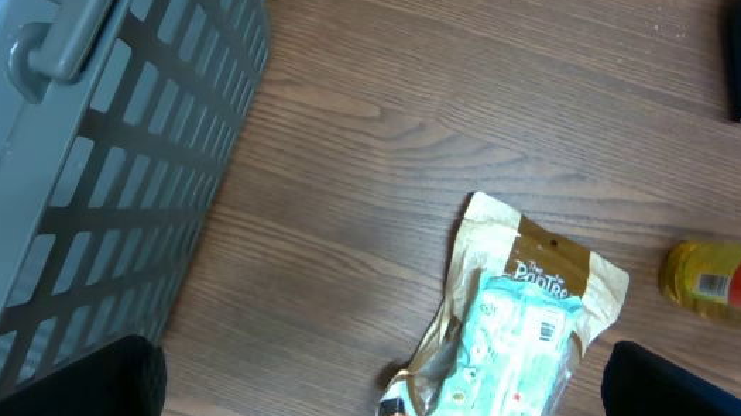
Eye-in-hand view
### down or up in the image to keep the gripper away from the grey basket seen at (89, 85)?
Down

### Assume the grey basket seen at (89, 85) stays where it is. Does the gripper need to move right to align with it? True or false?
False

